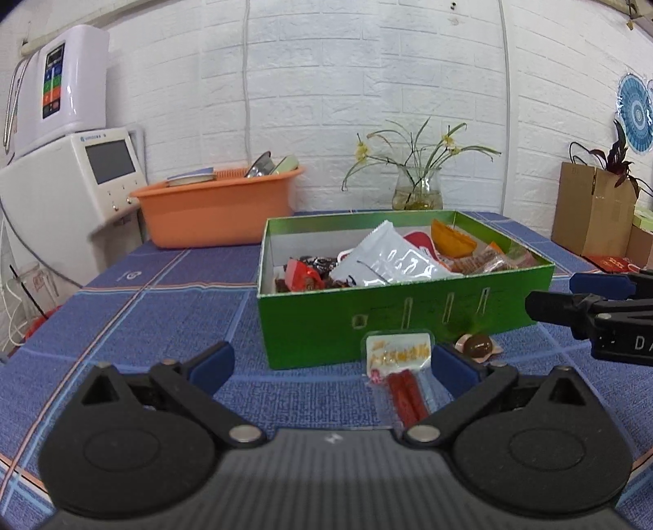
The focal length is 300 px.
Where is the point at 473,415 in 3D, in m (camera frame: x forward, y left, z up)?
(0.064, -0.034, -0.036)

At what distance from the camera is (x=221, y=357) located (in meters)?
0.120

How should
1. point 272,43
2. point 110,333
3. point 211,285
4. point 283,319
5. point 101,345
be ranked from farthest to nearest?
point 272,43 > point 211,285 > point 110,333 > point 101,345 > point 283,319

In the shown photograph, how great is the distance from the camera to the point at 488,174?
705 mm

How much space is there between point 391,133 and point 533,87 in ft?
1.497

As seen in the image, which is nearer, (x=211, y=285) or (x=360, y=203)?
(x=211, y=285)

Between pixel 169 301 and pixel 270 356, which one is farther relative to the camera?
pixel 169 301

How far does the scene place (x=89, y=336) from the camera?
0.835 feet

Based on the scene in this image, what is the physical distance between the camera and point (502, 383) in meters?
0.076

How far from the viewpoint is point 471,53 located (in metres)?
0.568

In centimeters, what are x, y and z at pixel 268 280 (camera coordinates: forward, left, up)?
(27.9, 6.3, -0.9)

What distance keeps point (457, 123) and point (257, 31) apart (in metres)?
0.543

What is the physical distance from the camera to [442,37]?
21.81 inches

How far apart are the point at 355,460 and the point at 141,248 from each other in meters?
0.627

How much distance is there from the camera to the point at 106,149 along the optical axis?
504 millimetres

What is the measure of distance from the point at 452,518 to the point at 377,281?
23.3 centimetres

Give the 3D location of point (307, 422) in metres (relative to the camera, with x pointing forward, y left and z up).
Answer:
(0.187, 0.020, -0.102)

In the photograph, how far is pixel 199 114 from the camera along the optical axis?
0.620 m

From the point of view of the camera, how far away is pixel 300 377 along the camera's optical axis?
22.8 centimetres

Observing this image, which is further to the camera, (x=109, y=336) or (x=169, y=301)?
(x=169, y=301)

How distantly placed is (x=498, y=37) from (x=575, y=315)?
831 mm

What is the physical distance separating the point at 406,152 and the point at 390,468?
28.70 inches

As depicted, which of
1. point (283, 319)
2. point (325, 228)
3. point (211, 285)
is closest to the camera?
point (283, 319)
